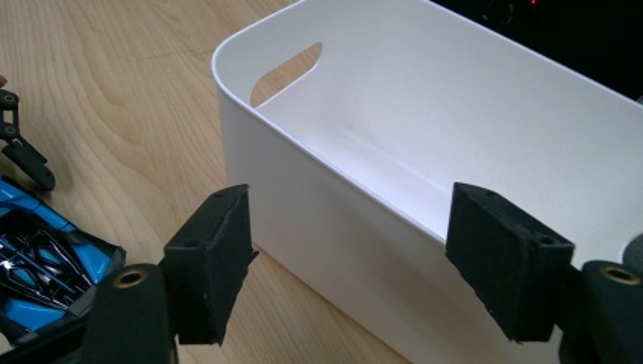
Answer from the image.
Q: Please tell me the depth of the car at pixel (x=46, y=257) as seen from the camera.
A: About 0.205 meters.
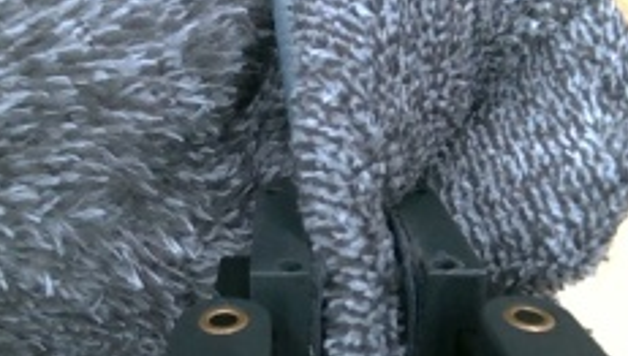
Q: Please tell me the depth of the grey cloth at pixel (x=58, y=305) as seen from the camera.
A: About 0.093 meters.
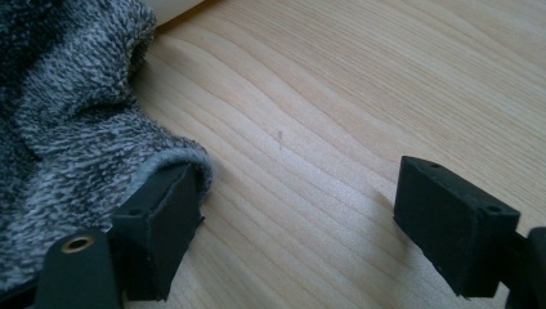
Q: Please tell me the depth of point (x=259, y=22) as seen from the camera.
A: About 0.163 meters.
